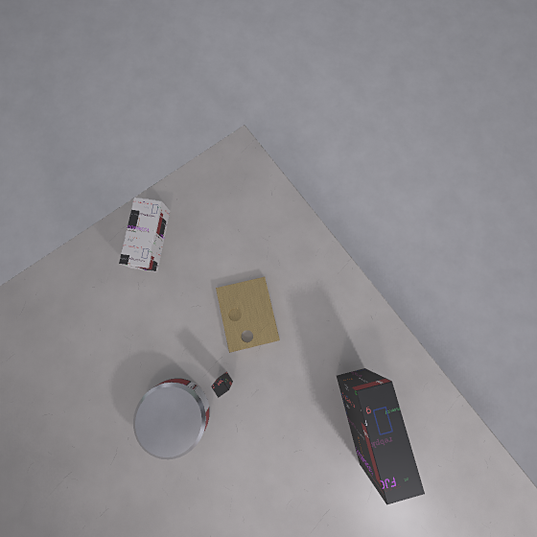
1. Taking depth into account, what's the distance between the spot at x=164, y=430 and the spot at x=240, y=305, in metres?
0.169
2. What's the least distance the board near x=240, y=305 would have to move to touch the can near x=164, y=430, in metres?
0.057
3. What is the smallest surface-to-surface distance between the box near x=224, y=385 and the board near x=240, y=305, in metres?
0.025
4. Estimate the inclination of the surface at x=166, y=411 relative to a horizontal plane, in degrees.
0
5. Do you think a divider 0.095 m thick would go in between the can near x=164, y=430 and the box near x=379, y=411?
yes
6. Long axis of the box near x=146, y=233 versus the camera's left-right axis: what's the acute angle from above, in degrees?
82
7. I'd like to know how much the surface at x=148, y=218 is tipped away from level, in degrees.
0
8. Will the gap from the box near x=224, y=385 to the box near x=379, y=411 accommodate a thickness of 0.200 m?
no
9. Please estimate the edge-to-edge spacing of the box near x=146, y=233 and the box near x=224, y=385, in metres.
0.164
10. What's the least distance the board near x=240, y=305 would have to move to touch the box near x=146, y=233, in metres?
0.085
